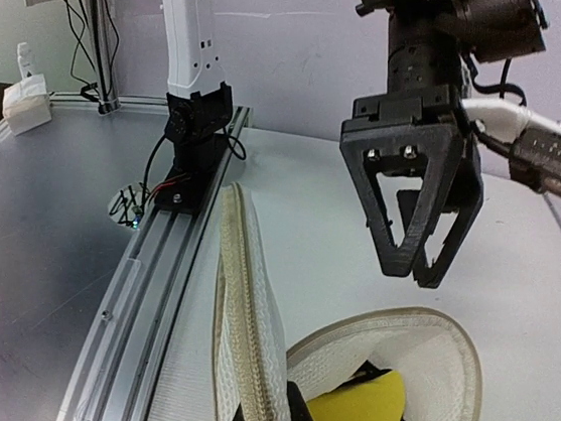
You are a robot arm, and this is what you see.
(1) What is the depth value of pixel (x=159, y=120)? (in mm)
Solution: Roughly 651mm
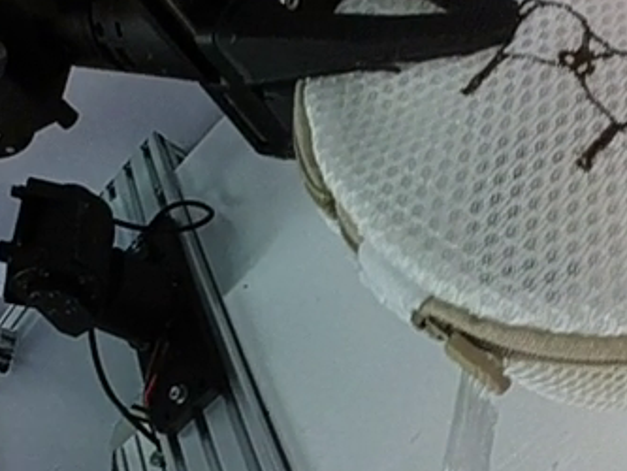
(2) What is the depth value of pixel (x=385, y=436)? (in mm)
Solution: Roughly 347mm
